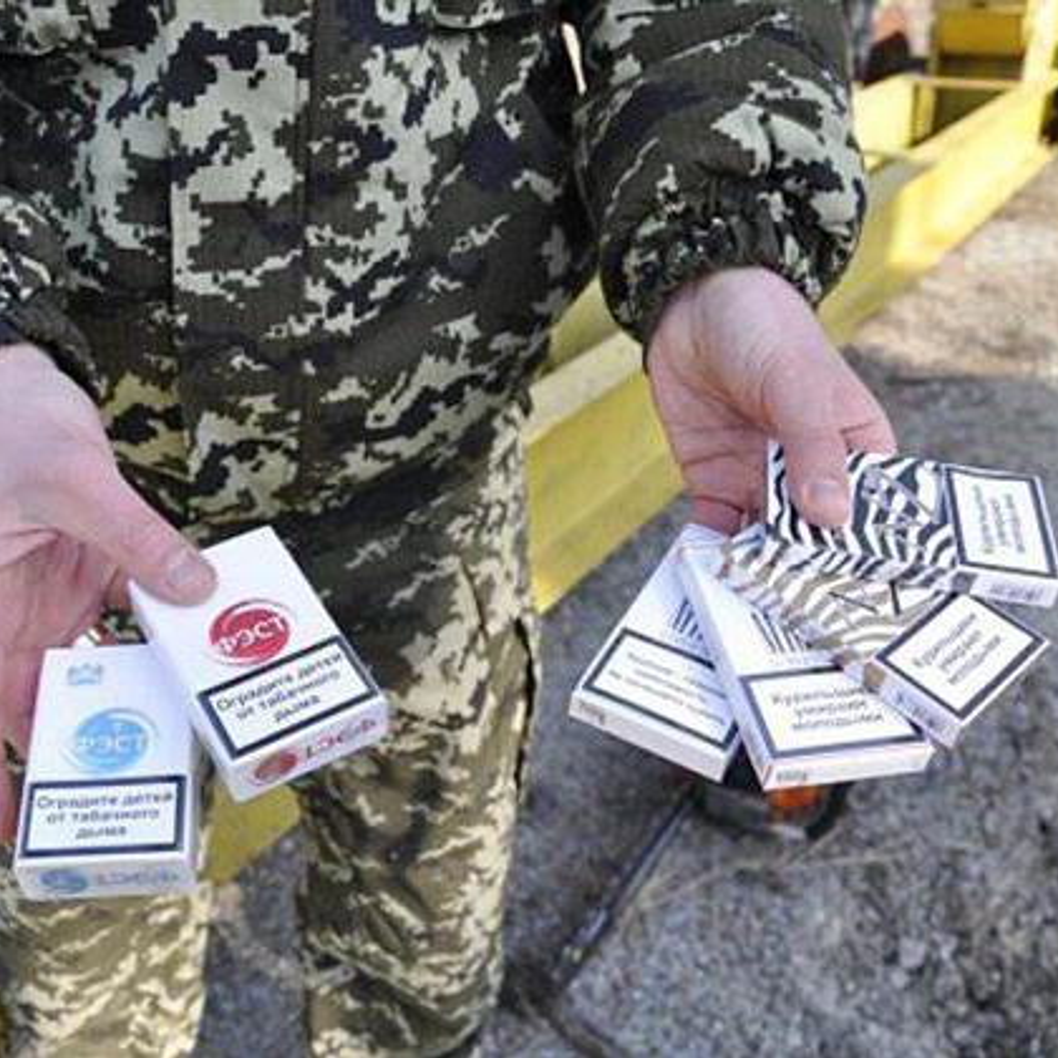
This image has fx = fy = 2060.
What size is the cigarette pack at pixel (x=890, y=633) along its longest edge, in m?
0.082 m
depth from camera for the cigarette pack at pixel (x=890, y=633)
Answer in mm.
541 mm
